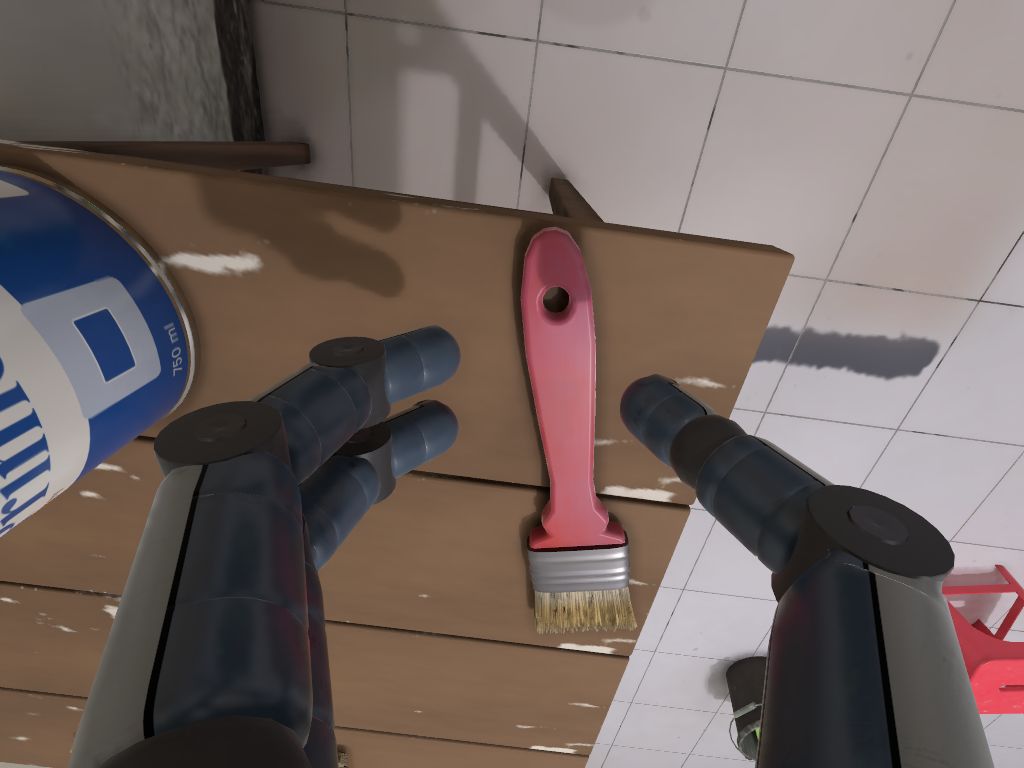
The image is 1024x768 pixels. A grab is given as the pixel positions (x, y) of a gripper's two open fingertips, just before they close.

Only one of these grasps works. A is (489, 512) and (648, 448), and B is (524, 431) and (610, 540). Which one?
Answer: A

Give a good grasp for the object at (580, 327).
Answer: [[523, 472], [616, 465]]

